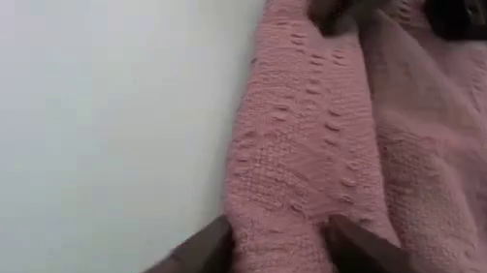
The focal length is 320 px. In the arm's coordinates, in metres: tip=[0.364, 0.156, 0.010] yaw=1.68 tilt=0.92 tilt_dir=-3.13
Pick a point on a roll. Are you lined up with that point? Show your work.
Roll: at (277, 241)
Going straight down, the gripper lands at: (278, 228)
Gap right in the image ≈ -0.003 m
Gap up in the image ≈ -0.010 m
Image right, in the arm's axes = (cos(yaw), sin(yaw)) = (cos(1.68), sin(1.68)) = (-0.109, 0.994)
Image up, in the arm's axes = (-sin(yaw), cos(yaw)) = (-0.994, -0.109)
Move = gap right × image right + gap up × image up = -0.003 × (-0.109, 0.994) + (-0.010) × (-0.994, -0.109) = (0.010, -0.002) m
Target = tip + move = (0.364, 0.156) + (0.010, -0.002) = (0.374, 0.154) m
Length of the move = √(0.010² + (-0.002)²) = 0.010 m
Lined up (within 0.02 m)? 0.010 < 0.02, so yes
